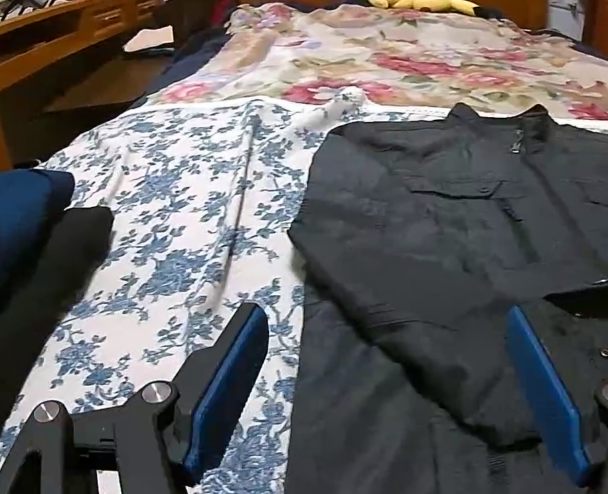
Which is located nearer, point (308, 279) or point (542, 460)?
point (542, 460)

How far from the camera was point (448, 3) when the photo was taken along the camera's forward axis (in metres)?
1.33

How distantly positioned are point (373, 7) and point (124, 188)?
4.318 ft

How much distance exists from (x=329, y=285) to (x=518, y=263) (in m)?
0.16

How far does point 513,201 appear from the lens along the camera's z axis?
1.241ft

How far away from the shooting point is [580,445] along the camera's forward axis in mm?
57

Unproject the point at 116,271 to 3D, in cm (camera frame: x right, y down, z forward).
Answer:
(-17.0, 2.4, 34.5)

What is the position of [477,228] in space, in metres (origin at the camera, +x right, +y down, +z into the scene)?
(0.156, -0.015, 0.348)

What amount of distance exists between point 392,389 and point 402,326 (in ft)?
0.13

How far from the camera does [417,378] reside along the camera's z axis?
21.9cm

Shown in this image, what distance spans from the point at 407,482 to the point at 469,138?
45.3 cm

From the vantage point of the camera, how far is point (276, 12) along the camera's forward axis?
1.35 metres

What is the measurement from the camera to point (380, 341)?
0.24 m

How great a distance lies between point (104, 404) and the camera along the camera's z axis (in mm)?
229

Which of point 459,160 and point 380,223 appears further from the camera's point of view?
point 459,160

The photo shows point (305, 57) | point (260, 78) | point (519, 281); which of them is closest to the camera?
point (519, 281)

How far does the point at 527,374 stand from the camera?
0.284 feet

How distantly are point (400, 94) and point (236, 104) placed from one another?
0.30 m

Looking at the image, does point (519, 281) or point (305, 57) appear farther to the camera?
point (305, 57)

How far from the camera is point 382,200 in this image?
0.38 m

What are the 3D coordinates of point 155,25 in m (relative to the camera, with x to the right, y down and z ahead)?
(-0.679, -0.908, 1.501)

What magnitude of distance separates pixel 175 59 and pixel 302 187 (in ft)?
2.73

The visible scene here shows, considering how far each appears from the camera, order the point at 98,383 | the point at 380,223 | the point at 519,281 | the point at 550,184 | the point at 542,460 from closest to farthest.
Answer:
the point at 542,460 → the point at 98,383 → the point at 519,281 → the point at 380,223 → the point at 550,184
